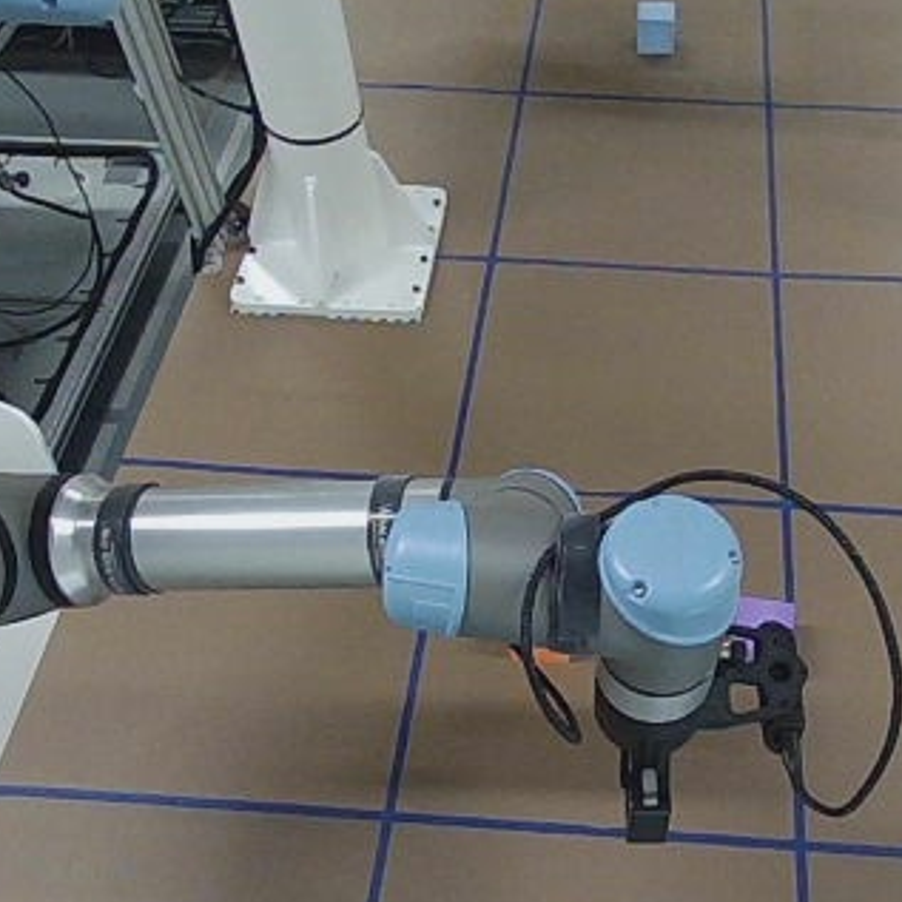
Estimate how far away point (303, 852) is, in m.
1.002
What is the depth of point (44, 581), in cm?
71.0
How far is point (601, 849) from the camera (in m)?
1.001
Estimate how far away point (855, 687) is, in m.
1.100
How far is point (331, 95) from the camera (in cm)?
123.3
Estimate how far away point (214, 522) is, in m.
0.706
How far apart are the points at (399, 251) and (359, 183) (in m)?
0.132
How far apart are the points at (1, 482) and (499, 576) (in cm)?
38.9
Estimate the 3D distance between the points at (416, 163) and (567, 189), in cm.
23.9
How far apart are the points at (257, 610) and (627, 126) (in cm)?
98.1
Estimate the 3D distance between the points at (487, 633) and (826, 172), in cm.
125.3
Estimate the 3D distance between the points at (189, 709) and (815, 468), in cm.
75.5
